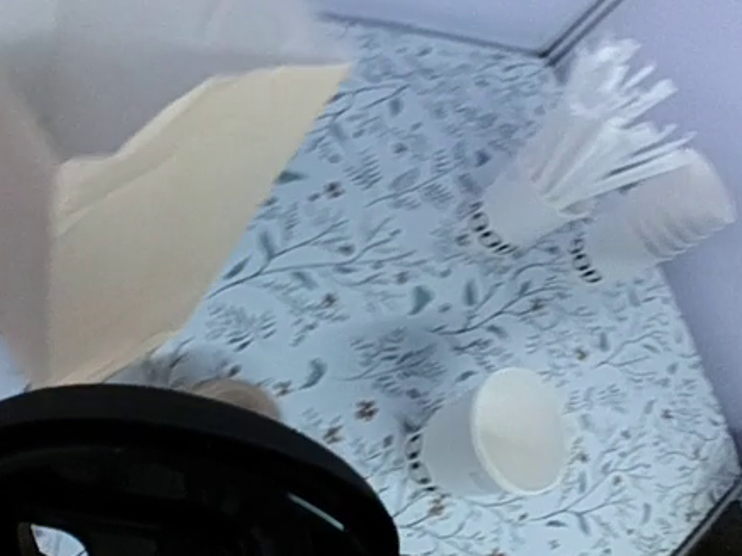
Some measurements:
In image terms, which way, left or right, should the gripper shift to go from the white cup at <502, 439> over to the lid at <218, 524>?
Left.
In the picture, if the white cup slid a little to the right, would the sideways gap between the white cup and the lid widen?
Yes.
Using a heat-style depth colormap where near is light and far is dark, would the lid or the white cup be the darker patch? Answer the lid or the white cup.
The white cup.
Moving sideways, through which edge could the brown paper bag at <116, 94> leave the frame only after the longer trip: left or right?
Right.
Which wording, farther from or closer to, turns 'the white cup is ___ the lens than the lid' into a correct statement?
Farther from.
